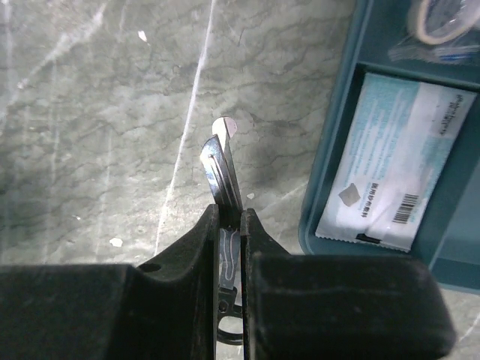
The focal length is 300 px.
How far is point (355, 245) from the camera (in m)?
0.184
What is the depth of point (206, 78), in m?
0.162
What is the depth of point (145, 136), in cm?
17.4
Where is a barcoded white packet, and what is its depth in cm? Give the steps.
Location: (394, 161)
Edges: (371, 242), (422, 82)
Span in pixels = √((422 - 371)² + (242 - 82)²) = 168 px
True span ≈ 9.7 cm
Depth = focal length × true span / span in pixels = 300 × 9.7 / 168 = 17.3 cm
